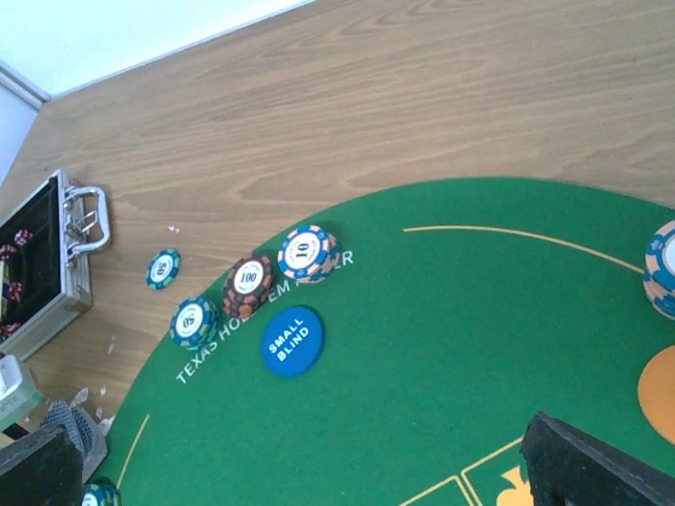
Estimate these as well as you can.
Please find the distance between the orange token and the gripper's fingertips. Use cm. Don't guess: give "none" if it isn't shown. 19.0 cm.
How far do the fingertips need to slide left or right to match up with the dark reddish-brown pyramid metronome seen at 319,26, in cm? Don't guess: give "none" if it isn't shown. none
